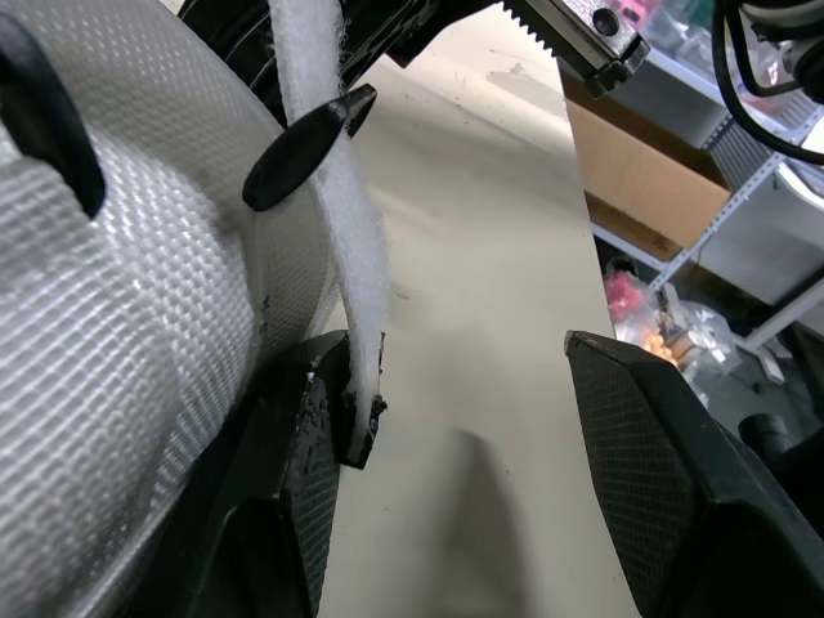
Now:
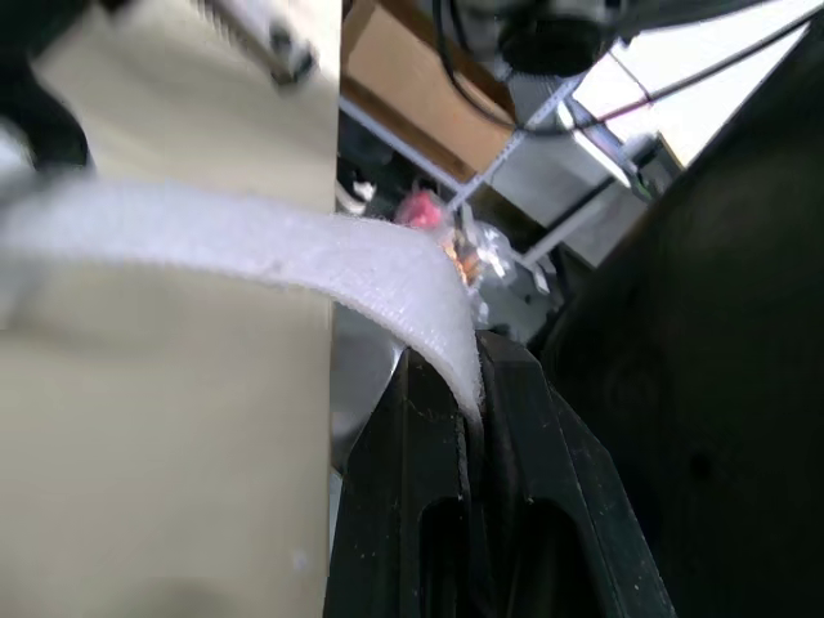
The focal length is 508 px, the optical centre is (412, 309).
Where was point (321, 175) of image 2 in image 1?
[586, 237]
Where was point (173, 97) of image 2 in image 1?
[440, 166]
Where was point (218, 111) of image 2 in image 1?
[480, 177]
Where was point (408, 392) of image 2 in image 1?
on the gripper
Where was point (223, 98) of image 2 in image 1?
[483, 165]
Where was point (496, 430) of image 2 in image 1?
on the gripper
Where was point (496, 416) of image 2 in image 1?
on the gripper
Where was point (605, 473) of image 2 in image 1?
on the gripper
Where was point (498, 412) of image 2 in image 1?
on the gripper
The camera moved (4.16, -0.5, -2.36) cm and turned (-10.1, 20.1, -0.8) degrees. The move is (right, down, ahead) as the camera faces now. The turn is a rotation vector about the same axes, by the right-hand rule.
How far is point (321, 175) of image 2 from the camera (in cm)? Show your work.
Same point in image 1: (586, 237)
Lens distortion: small
With the camera's turn undone = (586, 237) rotated by (10.1, -20.1, 0.8) degrees = (406, 149)
Disparity in x = 406 - 321 = 85 px
Pixels from centre = 406 - 412 = -6 px
Depth = (focal length * move right - pixels from centre * move ahead) / disparity = (508 * 4.16 - (-6) * (-2.36)) / 85 = (2113.28 - 14.16) / 85 = 2099.12 / 85 = 24.7 cm
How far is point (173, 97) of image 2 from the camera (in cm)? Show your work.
Same point in image 1: (440, 166)
Lens distortion: small
With the camera's turn undone = (440, 166) rotated by (10.1, -20.1, 0.8) degrees = (255, 52)
Disparity in x = 255 - 173 = 82 px
Pixels from centre = 255 - 412 = -157 px
Depth = (focal length * move right - pixels from centre * move ahead) / disparity = (508 * 4.16 - (-157) * (-2.36)) / 82 = (2113.28 - 370.52) / 82 = 1742.76 / 82 = 21.3 cm
